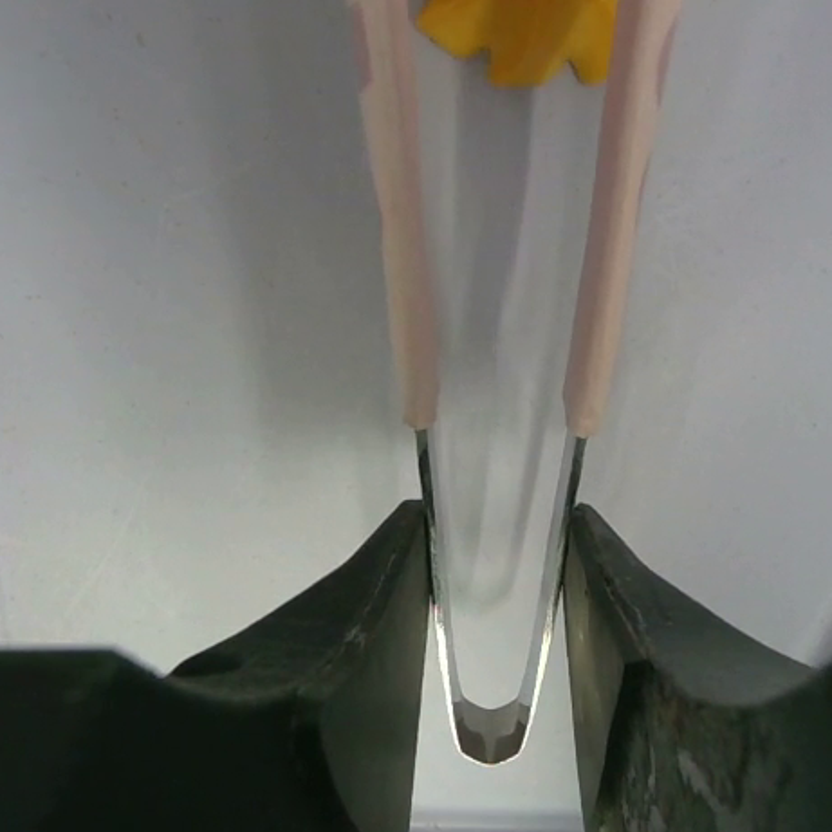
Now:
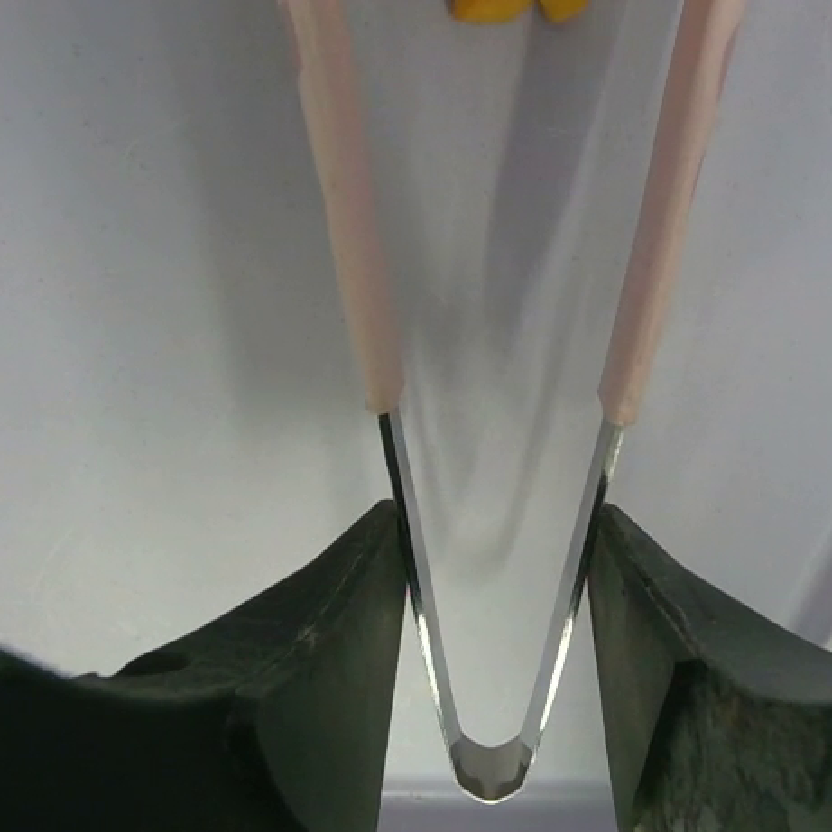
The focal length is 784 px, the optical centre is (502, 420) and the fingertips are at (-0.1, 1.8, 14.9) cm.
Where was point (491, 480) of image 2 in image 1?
[495, 529]
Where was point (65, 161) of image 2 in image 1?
[102, 219]
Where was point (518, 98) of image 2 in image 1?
[553, 156]
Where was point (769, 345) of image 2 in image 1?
[791, 391]
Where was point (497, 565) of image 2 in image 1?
[500, 600]
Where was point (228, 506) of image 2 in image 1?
[253, 536]
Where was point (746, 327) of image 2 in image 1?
[766, 374]
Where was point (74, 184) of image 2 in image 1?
[110, 241]
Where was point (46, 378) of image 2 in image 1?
[77, 423]
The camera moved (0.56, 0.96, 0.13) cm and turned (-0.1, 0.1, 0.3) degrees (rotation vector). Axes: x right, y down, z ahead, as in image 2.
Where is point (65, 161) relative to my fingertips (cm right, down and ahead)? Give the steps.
In image 1: (102, 219)
Lens distortion: small
With the camera's turn undone = (102, 219) rotated by (0.1, -0.1, -0.3) degrees = (99, 219)
Parallax in y = 219 - 161 = 58 px
Pixels from centre = 219 - 420 = -201 px
Depth = (focal length * move down - pixels from centre * move ahead) / parallax = (784 * 0.96 - (-201) * 0.13) / 58 = (752.64 - (-26.13)) / 58 = 778.77 / 58 = 13.4 cm
Right of the camera = (x - centre x) * depth / focal length = (65 - 502) * 13.4 / 784 = -7.5 cm
Down from the camera = (y - centre y) * depth / focal length = (161 - 420) * 13.4 / 784 = -4.4 cm
Offset = (right, down, depth) - fingertips = (-7.5, -4.4, 13.4) - (-0.1, 1.8, 14.9) = (-7.4, -6.2, -1.5) cm
Would closing now pinch that exact spot? no
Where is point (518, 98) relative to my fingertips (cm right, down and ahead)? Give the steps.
In image 1: (553, 156)
Lens distortion: small
With the camera's turn undone = (553, 156) rotated by (0.1, -0.1, -0.3) degrees = (550, 154)
Parallax in y = 154 - 98 = 56 px
Pixels from centre = 154 - 420 = -266 px
Depth = (focal length * move down - pixels from centre * move ahead) / parallax = (784 * 0.96 - (-266) * 0.13) / 56 = (752.64 - (-34.58)) / 56 = 787.22 / 56 = 14.1 cm
Right of the camera = (x - centre x) * depth / focal length = (518 - 502) * 14.1 / 784 = 0.3 cm
Down from the camera = (y - centre y) * depth / focal length = (98 - 420) * 14.1 / 784 = -5.8 cm
Offset = (right, down, depth) - fingertips = (0.3, -5.8, 14.1) - (-0.1, 1.8, 14.9) = (0.4, -7.6, -0.8) cm
Would closing now pinch that exact spot? no
